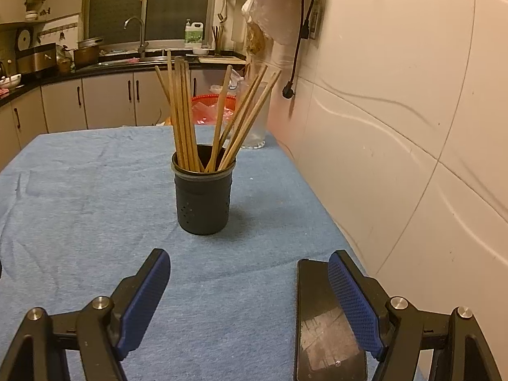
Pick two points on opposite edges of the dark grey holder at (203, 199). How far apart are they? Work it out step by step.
True span ~ 7.2 cm
Edge pixels: (175, 192), (230, 198)
Span in the image = sqrt((230 - 175)**2 + (198 - 192)**2) = 55 px
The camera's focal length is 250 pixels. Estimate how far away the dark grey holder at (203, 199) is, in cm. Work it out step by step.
Distance = focal length * true span / span in the image = 250 * 7.2 / 55 = 32.7 cm
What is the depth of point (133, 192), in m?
0.398
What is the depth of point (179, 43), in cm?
181.0
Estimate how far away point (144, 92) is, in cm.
142.8
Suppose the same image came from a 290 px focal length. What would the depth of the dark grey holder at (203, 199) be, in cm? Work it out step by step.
Distance = focal length * true span / span in the image = 290 * 7.2 / 55 = 38.0 cm
